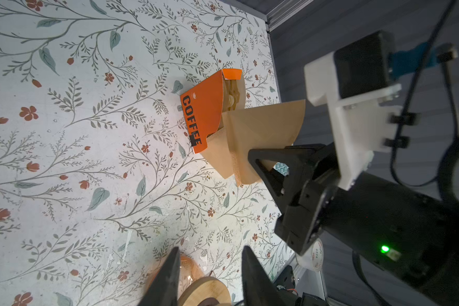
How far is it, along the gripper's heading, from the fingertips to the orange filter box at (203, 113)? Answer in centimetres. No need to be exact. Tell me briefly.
Close to 25 cm.

